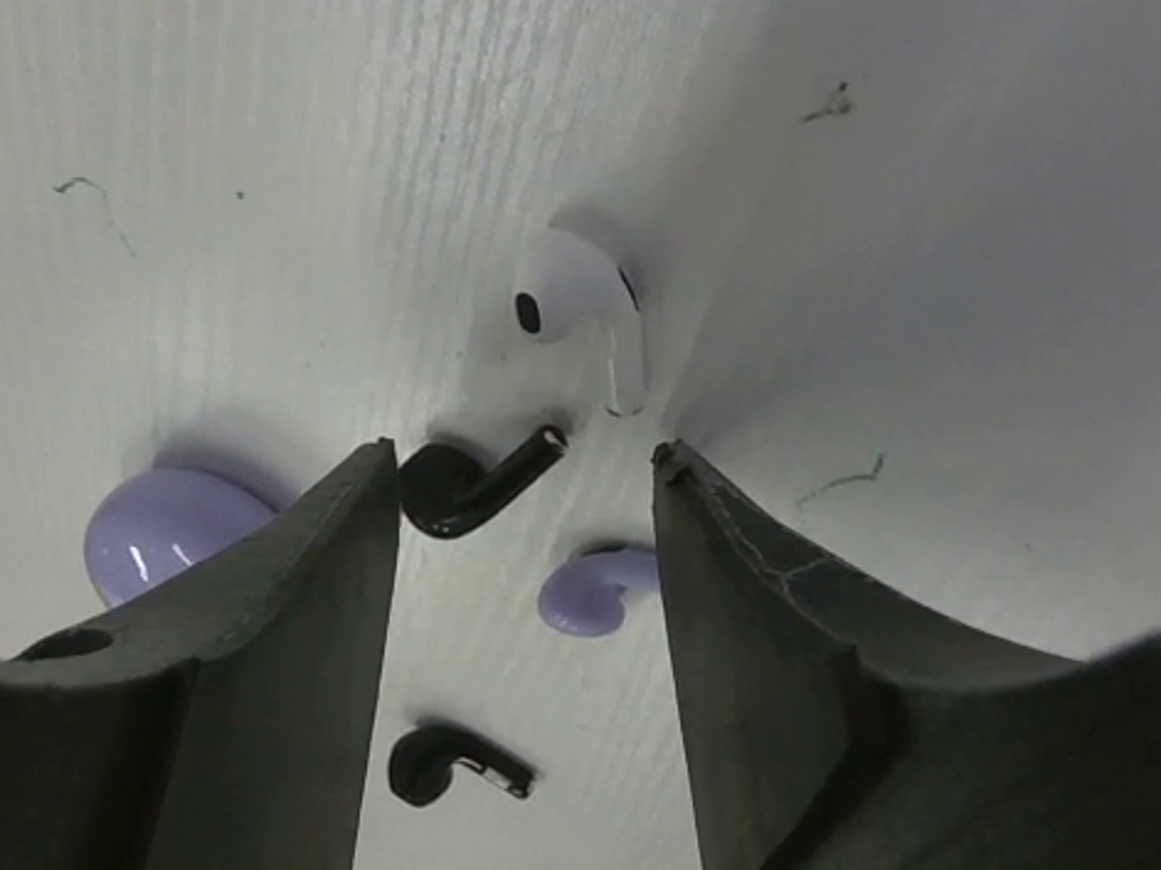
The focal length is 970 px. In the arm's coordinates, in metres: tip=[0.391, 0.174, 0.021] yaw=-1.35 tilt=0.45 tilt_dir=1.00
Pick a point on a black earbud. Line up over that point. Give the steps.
Black earbud: pixel (430, 750)
Where the gripper would land: (538, 437)
Offset right in the picture ~ -0.026 m
Offset up in the picture ~ -0.098 m
Picture right, in the arm's axes = (cos(yaw), sin(yaw)) = (cos(-1.35), sin(-1.35)) = (0.219, -0.976)
Picture up, in the arm's axes = (-sin(yaw), cos(yaw)) = (0.976, 0.219)
Move = offset right * picture right + offset up * picture up = -0.026 * (0.219, -0.976) + (-0.098) * (0.976, 0.219) = (-0.101, 0.004) m
Target = tip + move = (0.391, 0.174) + (-0.101, 0.004) = (0.290, 0.178) m
Length of the move = sqrt((-0.101)**2 + 0.004**2) = 0.101 m
Lined up before the move (within 0.02 m)? 0.101 >= 0.02, so no
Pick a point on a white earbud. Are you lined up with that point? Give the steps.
White earbud: pixel (568, 282)
Where the gripper would land: (538, 437)
Offset right in the picture ~ 0.003 m
Offset up in the picture ~ 0.028 m
Picture right, in the arm's axes = (cos(yaw), sin(yaw)) = (cos(-1.35), sin(-1.35)) = (0.219, -0.976)
Picture up, in the arm's axes = (-sin(yaw), cos(yaw)) = (0.976, 0.219)
Move = offset right * picture right + offset up * picture up = 0.003 * (0.219, -0.976) + 0.028 * (0.976, 0.219) = (0.028, 0.003) m
Target = tip + move = (0.391, 0.174) + (0.028, 0.003) = (0.419, 0.177) m
Length of the move = sqrt(0.028**2 + 0.003**2) = 0.028 m
Lined up (within 0.02 m)? 0.028 >= 0.02, so no
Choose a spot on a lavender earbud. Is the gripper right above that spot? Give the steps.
Lavender earbud: pixel (582, 595)
Where the gripper would land: (538, 437)
Offset right in the picture ~ 0.009 m
Offset up in the picture ~ -0.031 m
Picture right, in the arm's axes = (cos(yaw), sin(yaw)) = (cos(-1.35), sin(-1.35)) = (0.219, -0.976)
Picture up, in the arm's axes = (-sin(yaw), cos(yaw)) = (0.976, 0.219)
Move = offset right * picture right + offset up * picture up = 0.009 * (0.219, -0.976) + (-0.031) * (0.976, 0.219) = (-0.028, -0.016) m
Target = tip + move = (0.391, 0.174) + (-0.028, -0.016) = (0.363, 0.158) m
Length of the move = sqrt((-0.028)**2 + (-0.016)**2) = 0.032 m
Lined up (within 0.02 m)? 0.032 >= 0.02, so no
